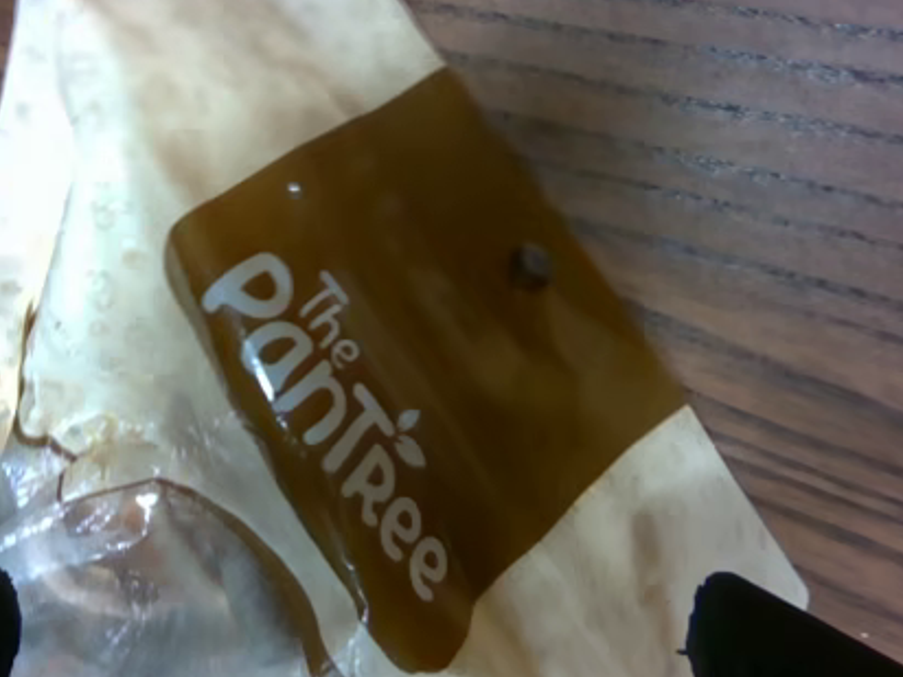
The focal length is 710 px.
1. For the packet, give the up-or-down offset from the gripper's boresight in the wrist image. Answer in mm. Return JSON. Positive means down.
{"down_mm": -28}
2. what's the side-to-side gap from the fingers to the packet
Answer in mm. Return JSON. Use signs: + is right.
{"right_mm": -5}
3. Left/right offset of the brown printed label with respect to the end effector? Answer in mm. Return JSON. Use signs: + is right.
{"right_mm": 14}
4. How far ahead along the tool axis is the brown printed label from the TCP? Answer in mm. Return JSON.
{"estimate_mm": 27}
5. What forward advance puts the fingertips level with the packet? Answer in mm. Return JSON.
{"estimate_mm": 17}
